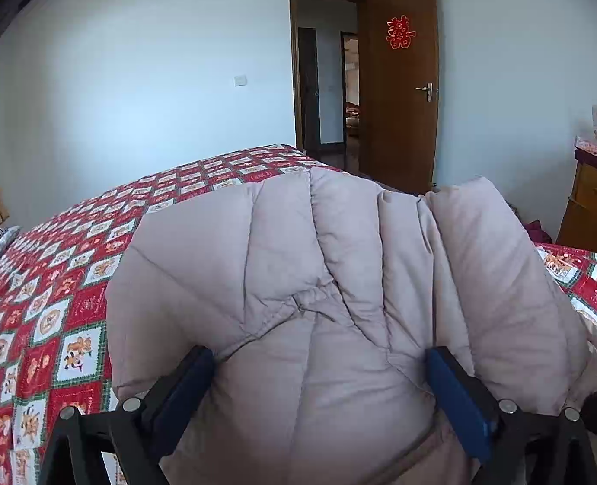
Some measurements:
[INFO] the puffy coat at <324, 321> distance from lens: 4.2 inches
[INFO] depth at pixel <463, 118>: 62.2 inches
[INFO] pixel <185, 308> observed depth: 4.1 inches
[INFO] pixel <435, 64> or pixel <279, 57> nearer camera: Pixel <435, 64>
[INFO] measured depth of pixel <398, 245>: 4.3 inches
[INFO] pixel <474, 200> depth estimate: 3.9 inches
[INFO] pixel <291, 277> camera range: 4.4 inches
